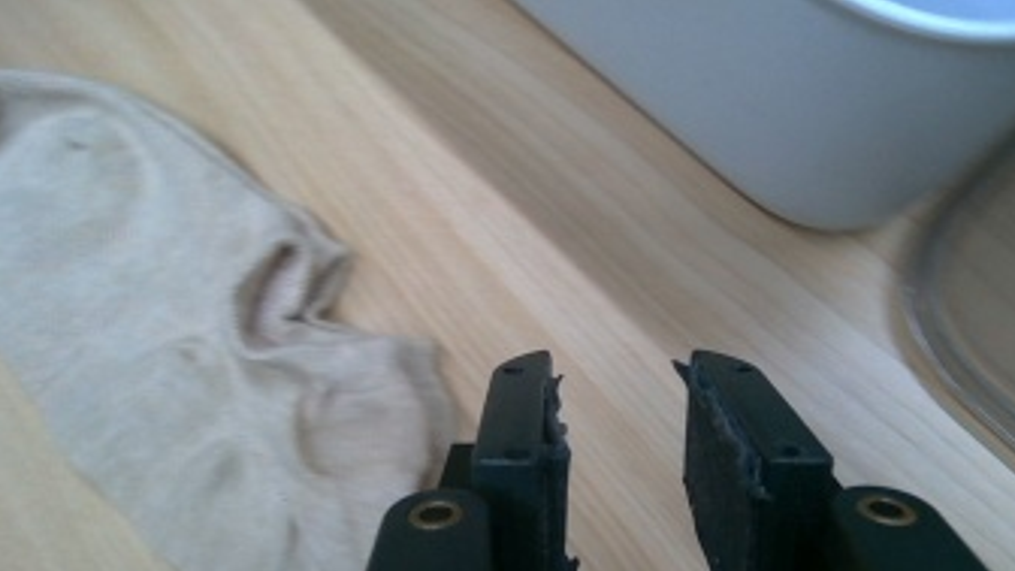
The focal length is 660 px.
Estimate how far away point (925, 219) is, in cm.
17.0
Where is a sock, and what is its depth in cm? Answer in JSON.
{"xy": [182, 342], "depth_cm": 18.0}
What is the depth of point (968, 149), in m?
0.13
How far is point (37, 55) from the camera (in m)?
0.21
